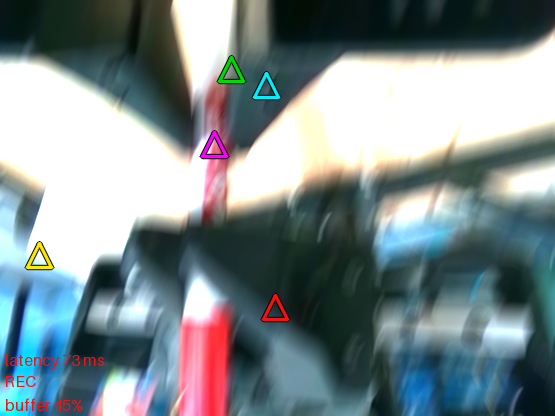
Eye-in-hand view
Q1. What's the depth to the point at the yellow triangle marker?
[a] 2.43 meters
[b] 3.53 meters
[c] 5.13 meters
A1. a

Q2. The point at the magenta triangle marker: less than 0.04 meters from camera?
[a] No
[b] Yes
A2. a

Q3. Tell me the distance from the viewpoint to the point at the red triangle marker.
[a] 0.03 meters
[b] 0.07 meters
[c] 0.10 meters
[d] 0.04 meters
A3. c

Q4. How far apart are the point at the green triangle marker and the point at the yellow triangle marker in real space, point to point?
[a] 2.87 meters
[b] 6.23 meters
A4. a

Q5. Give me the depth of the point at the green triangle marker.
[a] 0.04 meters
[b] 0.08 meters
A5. b

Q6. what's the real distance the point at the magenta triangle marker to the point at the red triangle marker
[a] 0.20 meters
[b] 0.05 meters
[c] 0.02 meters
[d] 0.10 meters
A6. b

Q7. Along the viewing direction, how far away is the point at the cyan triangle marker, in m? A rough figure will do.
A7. 0.07 meters

